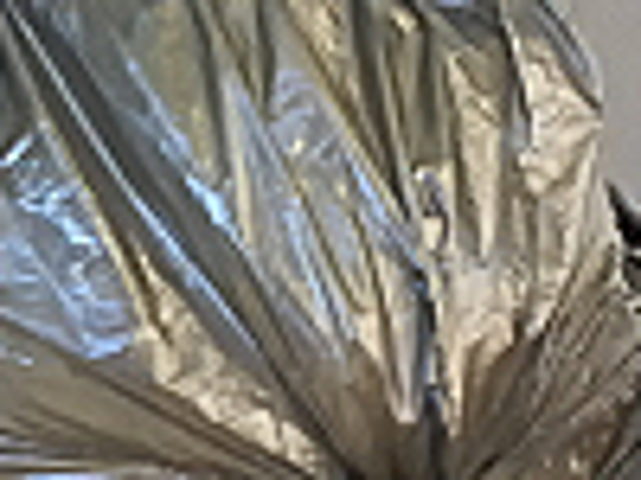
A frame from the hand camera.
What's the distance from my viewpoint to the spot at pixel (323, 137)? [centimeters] Roughly 13.8 cm.
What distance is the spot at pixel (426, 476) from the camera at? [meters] Roughly 0.140 m.
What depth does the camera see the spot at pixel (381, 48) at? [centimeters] Roughly 14.6 cm.
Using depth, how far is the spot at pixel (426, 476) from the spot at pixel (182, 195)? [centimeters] Roughly 8.8 cm.
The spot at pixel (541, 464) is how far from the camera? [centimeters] Roughly 15.6 cm.
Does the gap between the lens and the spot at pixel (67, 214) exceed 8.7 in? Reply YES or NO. NO.
